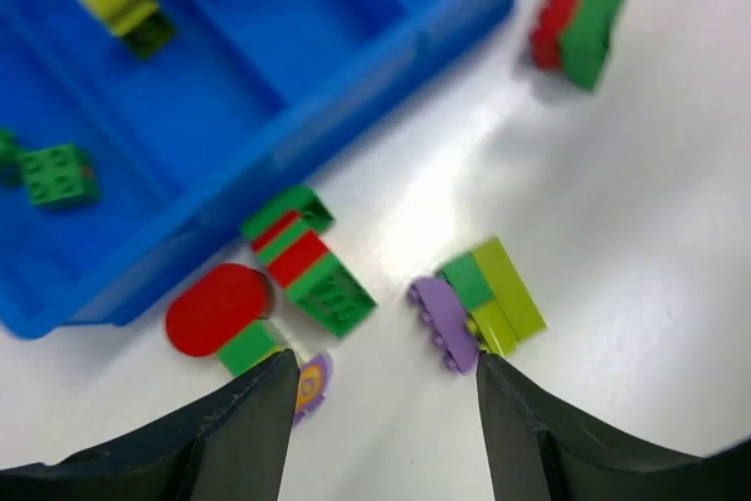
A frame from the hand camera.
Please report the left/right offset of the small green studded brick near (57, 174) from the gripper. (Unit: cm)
left by 20
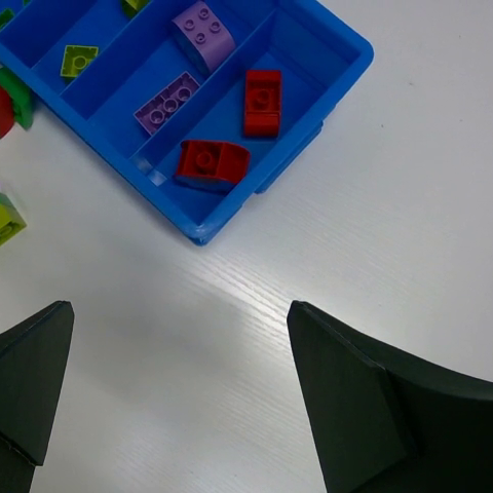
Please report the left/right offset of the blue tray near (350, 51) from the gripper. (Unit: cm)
right by 13
